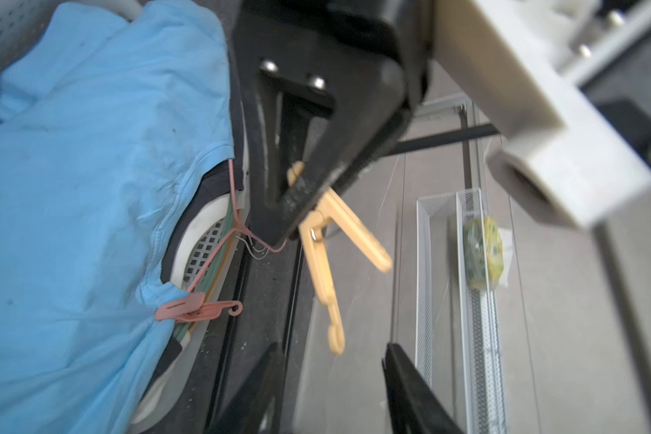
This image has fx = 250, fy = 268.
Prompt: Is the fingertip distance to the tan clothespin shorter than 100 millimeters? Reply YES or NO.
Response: YES

